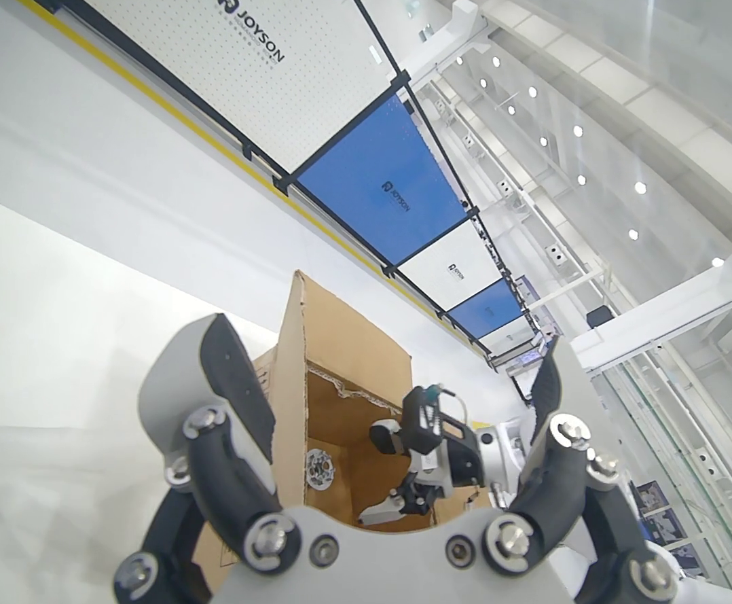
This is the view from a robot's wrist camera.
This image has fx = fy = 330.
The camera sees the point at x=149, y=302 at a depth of 0.46 meters.
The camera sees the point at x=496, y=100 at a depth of 7.13 meters.
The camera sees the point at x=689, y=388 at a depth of 5.22 meters.
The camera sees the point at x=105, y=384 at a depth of 0.36 meters.
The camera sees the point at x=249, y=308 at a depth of 1.56 meters.
